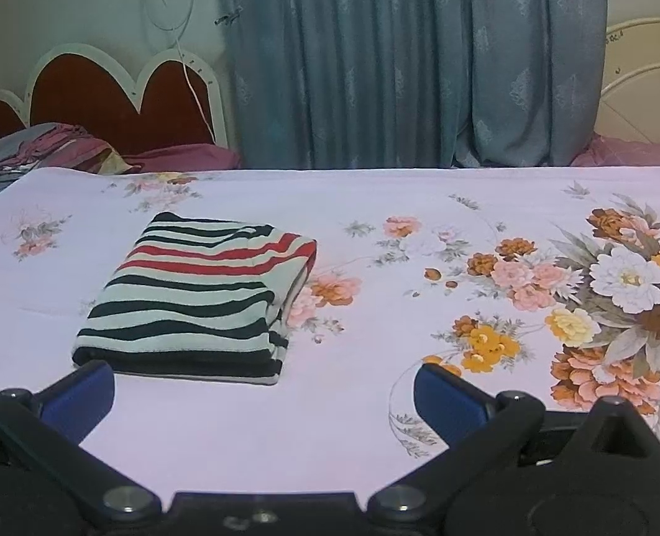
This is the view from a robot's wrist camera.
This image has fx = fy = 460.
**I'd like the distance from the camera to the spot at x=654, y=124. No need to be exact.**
1.7 meters.

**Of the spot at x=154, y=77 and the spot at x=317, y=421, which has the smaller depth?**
The spot at x=317, y=421.

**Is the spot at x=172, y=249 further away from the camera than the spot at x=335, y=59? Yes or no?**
No.

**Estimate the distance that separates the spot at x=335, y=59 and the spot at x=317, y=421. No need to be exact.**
1.7 meters.

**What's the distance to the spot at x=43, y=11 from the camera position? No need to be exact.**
1.7 meters.

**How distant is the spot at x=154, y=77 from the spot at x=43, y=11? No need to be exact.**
0.7 meters.

